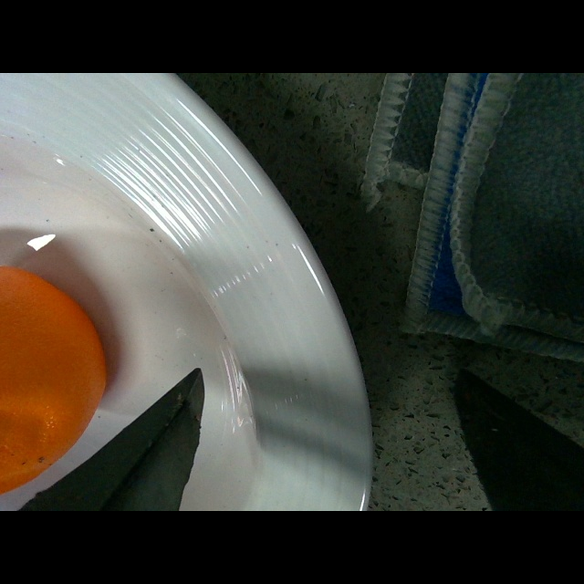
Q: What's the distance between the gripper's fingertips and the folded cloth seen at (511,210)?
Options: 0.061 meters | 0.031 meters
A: 0.061 meters
